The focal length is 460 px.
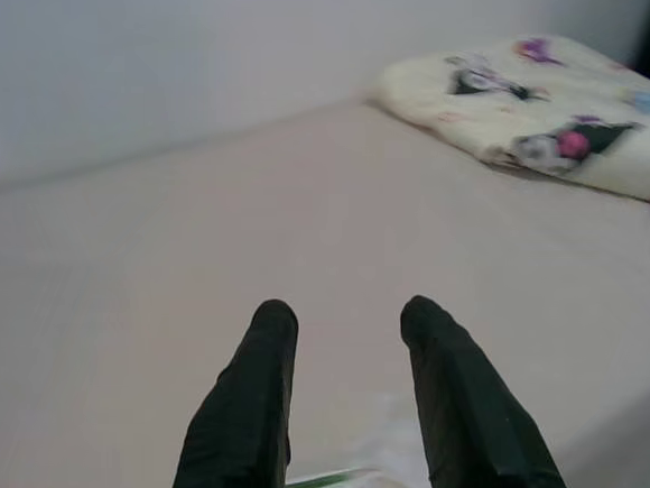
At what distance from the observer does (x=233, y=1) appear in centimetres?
87.2

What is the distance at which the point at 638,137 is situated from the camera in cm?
77.9

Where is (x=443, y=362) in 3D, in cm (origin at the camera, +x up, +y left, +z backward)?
(-2.1, -2.1, -8.0)

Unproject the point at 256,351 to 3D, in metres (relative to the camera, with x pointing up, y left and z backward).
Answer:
(-0.019, 0.012, -0.080)

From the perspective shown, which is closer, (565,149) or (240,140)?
(565,149)

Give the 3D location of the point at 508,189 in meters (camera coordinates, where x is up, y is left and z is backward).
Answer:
(0.098, -0.328, -0.825)

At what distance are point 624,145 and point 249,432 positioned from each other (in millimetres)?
904

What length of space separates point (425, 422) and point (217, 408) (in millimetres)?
40

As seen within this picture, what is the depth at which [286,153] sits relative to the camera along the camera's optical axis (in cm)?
93.4

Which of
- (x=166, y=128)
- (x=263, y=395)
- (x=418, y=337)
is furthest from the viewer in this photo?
(x=166, y=128)

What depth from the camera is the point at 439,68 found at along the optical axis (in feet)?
3.506

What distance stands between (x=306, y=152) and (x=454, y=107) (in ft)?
1.064

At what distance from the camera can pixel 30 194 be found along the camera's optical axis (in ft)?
2.833

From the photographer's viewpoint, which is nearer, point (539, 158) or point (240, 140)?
point (539, 158)

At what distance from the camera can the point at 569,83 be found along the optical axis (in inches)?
42.22

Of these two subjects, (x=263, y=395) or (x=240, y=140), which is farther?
(x=240, y=140)

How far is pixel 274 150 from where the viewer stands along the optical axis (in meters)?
0.940

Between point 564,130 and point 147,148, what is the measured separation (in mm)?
811

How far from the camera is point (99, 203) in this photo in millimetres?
834

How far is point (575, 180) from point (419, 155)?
0.282 m

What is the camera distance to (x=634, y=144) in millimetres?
777

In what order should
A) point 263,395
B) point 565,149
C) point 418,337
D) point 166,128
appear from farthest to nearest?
point 166,128 > point 565,149 > point 418,337 > point 263,395

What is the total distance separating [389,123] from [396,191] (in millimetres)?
247
